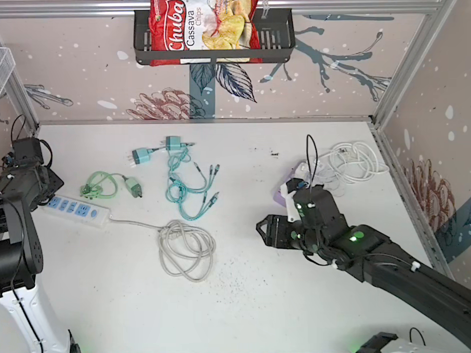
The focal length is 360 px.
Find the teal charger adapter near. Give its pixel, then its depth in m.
(140, 156), 1.118 m
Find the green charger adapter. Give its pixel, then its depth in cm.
(134, 188), 102.5 cm
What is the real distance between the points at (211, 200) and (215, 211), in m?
0.033
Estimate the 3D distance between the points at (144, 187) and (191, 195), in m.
0.139
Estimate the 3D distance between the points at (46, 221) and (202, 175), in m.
0.463
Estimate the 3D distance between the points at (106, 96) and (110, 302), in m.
0.658
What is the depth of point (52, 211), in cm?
99.2
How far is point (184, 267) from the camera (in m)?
0.904
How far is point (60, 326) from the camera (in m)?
0.657
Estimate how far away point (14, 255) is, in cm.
51.8
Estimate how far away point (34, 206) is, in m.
0.906
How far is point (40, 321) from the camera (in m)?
0.588
